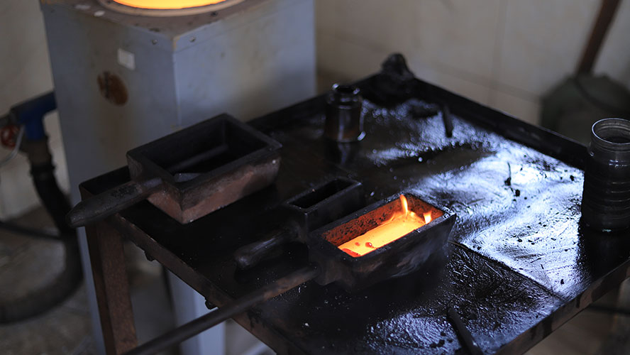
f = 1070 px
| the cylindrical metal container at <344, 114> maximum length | 0.07 m. |
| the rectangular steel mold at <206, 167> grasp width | 0.11 m. |
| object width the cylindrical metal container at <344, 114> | 0.05 m. |
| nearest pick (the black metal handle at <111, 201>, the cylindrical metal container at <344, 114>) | The black metal handle. |
